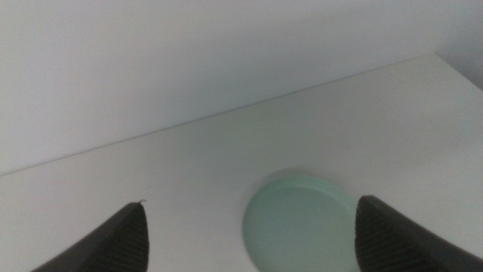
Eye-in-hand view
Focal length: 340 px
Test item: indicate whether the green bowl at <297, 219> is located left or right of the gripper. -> Pretty sure it's right.
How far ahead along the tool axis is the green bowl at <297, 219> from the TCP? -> About 35.1 cm along the axis.
